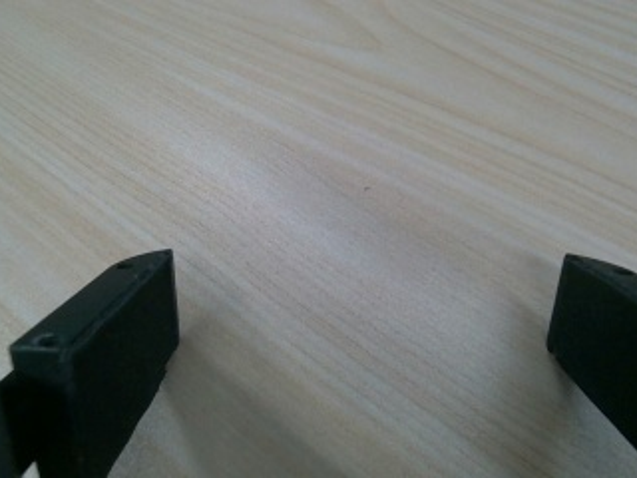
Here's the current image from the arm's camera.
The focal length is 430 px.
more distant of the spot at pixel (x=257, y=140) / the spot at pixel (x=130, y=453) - The spot at pixel (x=257, y=140)
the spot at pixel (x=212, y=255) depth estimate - 112 millimetres
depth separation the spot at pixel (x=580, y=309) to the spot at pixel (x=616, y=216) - 39 millimetres
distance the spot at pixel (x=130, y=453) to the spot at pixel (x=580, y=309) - 94 millimetres
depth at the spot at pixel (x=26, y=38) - 152 millimetres
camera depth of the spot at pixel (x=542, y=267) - 110 millimetres
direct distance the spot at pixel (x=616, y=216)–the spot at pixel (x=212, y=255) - 110 millimetres
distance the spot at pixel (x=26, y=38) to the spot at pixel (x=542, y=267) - 183 millimetres
